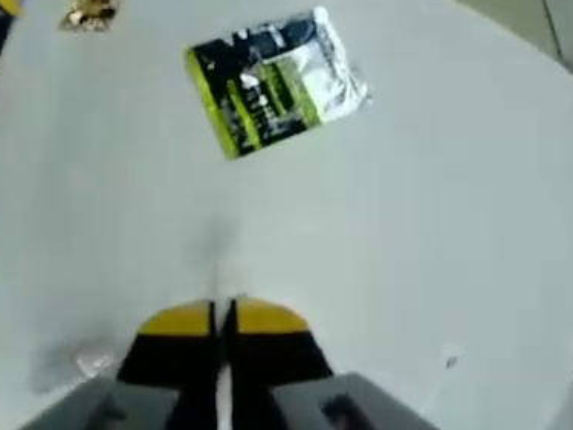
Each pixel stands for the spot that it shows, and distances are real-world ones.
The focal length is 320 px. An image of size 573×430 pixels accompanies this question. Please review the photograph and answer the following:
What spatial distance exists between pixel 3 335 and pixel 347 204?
39.1 cm

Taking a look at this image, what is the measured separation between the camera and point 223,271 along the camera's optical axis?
0.278 meters

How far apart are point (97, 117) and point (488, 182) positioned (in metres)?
0.446

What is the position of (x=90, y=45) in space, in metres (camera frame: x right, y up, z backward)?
(-0.192, 0.166, -0.242)

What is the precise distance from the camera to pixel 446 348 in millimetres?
338

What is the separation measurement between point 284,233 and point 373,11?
26.9 centimetres

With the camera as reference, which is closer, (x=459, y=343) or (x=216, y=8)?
(x=216, y=8)

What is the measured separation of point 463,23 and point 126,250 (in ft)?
1.646

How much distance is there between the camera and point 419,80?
0.320 m

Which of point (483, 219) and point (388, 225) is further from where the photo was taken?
point (483, 219)

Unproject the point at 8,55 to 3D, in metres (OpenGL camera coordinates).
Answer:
(-0.301, 0.165, -0.218)

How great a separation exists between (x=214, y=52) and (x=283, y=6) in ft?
0.310

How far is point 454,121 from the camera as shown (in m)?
0.332

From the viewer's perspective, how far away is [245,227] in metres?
0.281

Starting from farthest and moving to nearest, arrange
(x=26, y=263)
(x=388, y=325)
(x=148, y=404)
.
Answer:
(x=388, y=325) → (x=26, y=263) → (x=148, y=404)

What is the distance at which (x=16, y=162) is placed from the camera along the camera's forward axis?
0.229 m

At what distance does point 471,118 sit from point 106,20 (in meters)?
0.436

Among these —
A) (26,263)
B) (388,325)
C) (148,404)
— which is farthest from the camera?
(388,325)

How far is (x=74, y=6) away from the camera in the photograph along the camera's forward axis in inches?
9.18

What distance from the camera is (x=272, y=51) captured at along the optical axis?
280 millimetres

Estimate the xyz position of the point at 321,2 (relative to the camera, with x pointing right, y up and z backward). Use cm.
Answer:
(4.9, 22.7, -29.3)

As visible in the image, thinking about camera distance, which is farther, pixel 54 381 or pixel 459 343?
pixel 459 343

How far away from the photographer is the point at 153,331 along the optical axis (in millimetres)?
88
